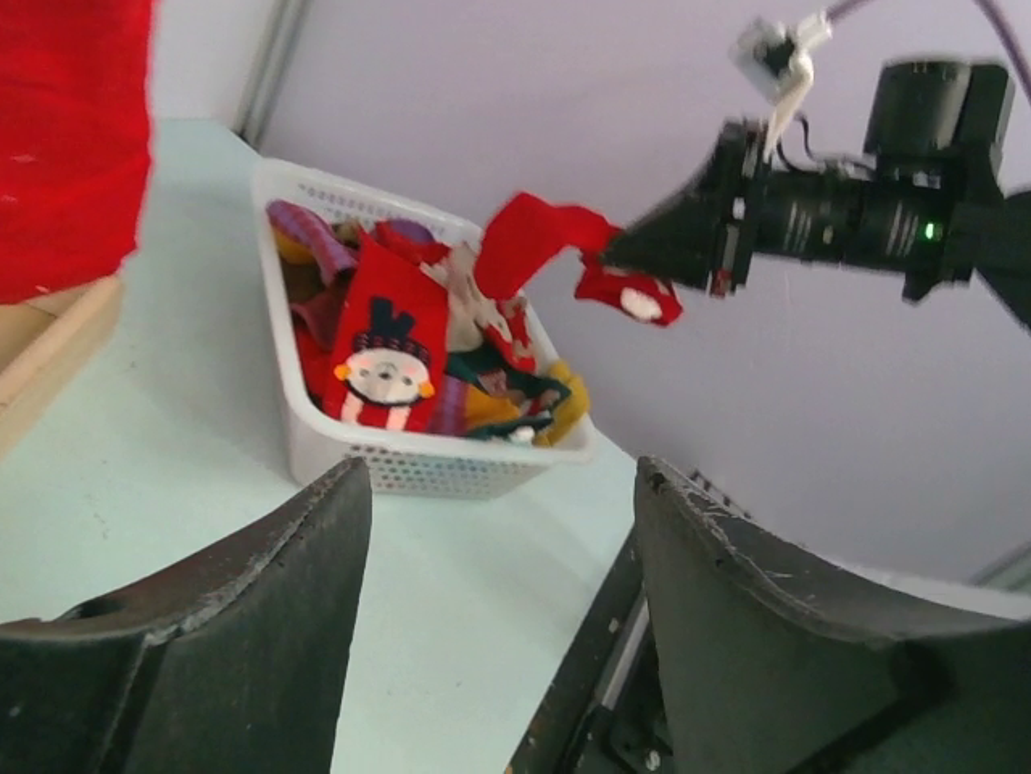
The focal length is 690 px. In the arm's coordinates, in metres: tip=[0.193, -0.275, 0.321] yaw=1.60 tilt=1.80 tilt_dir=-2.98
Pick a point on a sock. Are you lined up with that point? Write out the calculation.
Sock: at (57, 52)
Where the gripper would land if lowered vertically: below the image
Gap right in the image ≈ -0.165 m
Gap up in the image ≈ 0.152 m
Image right, in the arm's axes = (cos(yaw), sin(yaw)) = (cos(1.60), sin(1.60)) = (-0.029, 1.000)
Image up, in the arm's axes = (-sin(yaw), cos(yaw)) = (-1.000, -0.029)
Move = gap right × image right + gap up × image up = -0.165 × (-0.029, 1.000) + 0.152 × (-1.000, -0.029) = (-0.147, -0.169) m
Target = tip + move = (0.193, -0.275) + (-0.147, -0.169) = (0.046, -0.444) m
Distance to move = √((-0.147)² + (-0.169)²) = 0.224 m
Lined up (within 0.02 m)? 0.224 ≥ 0.02, so no
